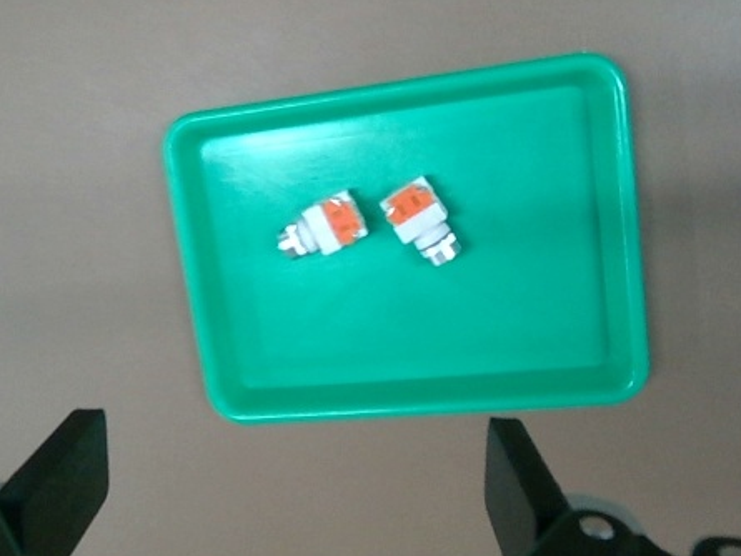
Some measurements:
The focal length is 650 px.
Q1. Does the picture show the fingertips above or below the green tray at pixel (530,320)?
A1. below

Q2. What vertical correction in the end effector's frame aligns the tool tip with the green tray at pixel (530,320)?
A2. 5.1 cm down

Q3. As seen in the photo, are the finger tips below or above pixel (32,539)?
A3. above

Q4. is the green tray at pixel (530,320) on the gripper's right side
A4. yes

